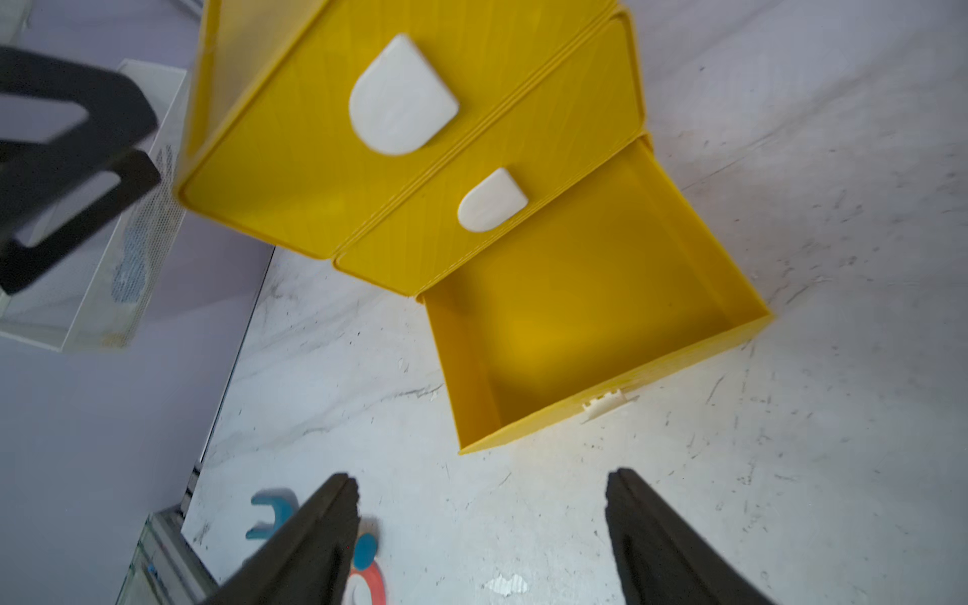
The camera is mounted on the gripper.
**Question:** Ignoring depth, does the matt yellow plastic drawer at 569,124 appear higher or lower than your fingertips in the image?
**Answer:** Higher.

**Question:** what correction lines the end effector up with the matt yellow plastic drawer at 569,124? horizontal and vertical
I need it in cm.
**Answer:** 4.6 cm to the right, 8.3 cm up.

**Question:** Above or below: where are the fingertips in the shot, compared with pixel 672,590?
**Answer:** Above.

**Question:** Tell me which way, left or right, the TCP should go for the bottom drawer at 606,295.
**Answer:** Right.

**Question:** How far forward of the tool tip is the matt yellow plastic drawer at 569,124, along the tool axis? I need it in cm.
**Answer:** 13.1 cm.

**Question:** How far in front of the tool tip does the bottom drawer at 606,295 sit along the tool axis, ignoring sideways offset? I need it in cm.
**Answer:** 16.6 cm.

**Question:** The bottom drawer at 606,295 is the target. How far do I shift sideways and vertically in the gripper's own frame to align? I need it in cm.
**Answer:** 9.5 cm to the right, 2.6 cm down.

